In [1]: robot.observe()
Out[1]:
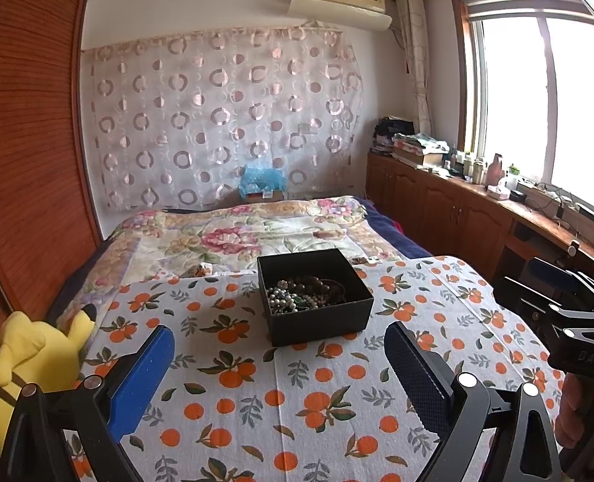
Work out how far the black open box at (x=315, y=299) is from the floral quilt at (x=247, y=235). Approximately 89.5 centimeters.
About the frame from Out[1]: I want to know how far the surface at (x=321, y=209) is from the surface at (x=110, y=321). 128.6 centimeters or so.
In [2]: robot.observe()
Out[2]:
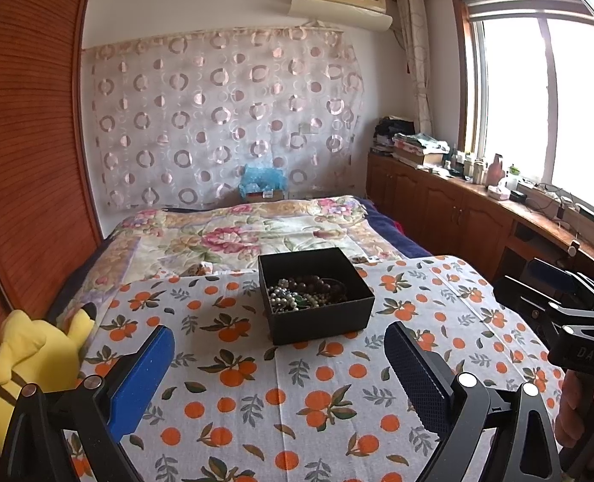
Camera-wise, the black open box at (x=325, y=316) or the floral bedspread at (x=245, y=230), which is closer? The black open box is closest.
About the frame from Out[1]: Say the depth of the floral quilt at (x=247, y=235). That's 120.5 centimeters.
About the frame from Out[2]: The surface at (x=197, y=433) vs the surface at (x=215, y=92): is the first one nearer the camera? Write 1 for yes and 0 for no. 1
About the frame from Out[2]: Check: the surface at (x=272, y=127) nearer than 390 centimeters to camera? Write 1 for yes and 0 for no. 1
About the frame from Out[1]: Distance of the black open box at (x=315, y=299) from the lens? Looks like 35.4 centimeters.
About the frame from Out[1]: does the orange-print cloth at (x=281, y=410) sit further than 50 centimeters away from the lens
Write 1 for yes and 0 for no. 0
